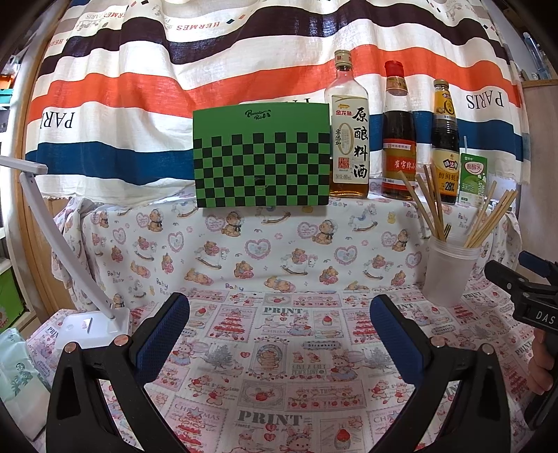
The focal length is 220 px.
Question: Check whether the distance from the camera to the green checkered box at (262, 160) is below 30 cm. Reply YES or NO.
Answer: YES

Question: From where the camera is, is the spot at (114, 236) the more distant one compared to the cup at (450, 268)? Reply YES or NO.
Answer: YES

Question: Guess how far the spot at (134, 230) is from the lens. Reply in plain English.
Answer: 30.5 cm, roughly.

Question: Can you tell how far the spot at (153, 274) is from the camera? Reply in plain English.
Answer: It's roughly 32.8 cm from the lens.

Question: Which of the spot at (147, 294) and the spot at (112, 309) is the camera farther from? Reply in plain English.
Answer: The spot at (147, 294).

